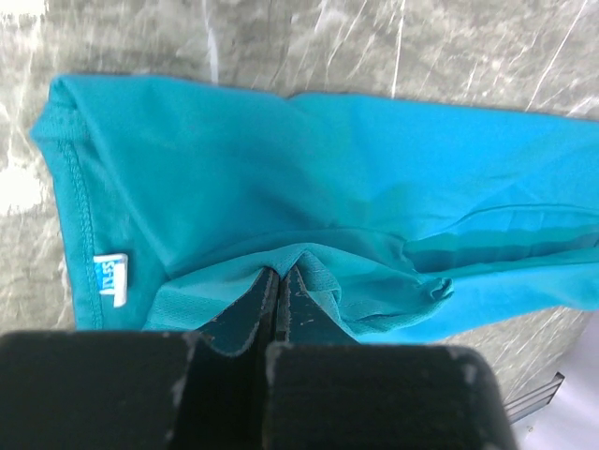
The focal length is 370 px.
Q1. Looking at this photo, what's the depth of the surface at [447, 159]?
A1. 258 millimetres

Q2. Let me know whether the surface at [410, 324] is farther from the camera than 600 millimetres. True or false?
A2. False

Q3. Does the camera see the surface at [547, 382] from a shorter distance than the surface at [535, 33]? True or false?
A3. False

Q4. whether the surface at [328, 38] is farther from the viewer than the surface at [575, 228]
True or false?
A4. False

Q5. From the surface at [547, 382], how far is the surface at [447, 159]?
A5. 619 millimetres

Q6. Compute the depth of the surface at [117, 189] in camera coordinates.
A6. 173 millimetres

